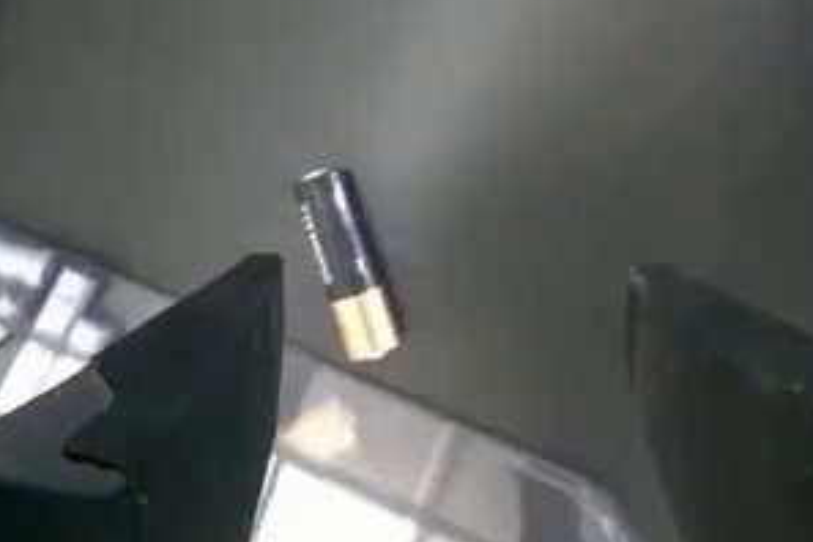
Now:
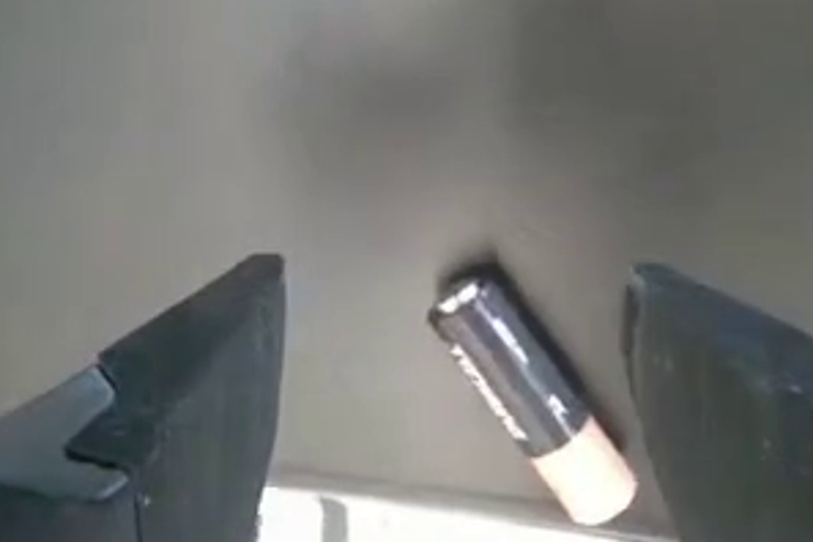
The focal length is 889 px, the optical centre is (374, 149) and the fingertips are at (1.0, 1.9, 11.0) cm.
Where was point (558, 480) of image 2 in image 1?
[345, 320]
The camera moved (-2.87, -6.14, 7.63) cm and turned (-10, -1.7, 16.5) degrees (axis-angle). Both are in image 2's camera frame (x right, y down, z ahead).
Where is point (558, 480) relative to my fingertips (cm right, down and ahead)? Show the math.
Match in image 1: (345, 320)
Lens distortion: small
Corrected for the turn = (345, 320) rotated by (10, 1.7, -16.5) degrees = (398, 162)
Shift in y = 162 - 480 = -318 px
Pixels from centre = 162 - 149 = 13 px
Depth = (focal length · move down - pixels from centre · move ahead) / shift = (889 · (-6.14) - 13 · 7.63) / (-318) = (-5458.46 - 99.19) / (-318) = -5557.65 / (-318) = 17.5 cm
Right of the camera = (x - centre x) · depth / focal length = (558 - 374) · 17.5 / 889 = 3.6 cm
Down from the camera = (y - centre y) · depth / focal length = (480 - 149) · 17.5 / 889 = 6.5 cm
Offset = (right, down, depth) - fingertips = (3.6, 6.5, 17.5) - (1.0, 1.9, 11.0) = (2.6, 4.6, 6.5) cm
Is that point where the fingertips would close? no
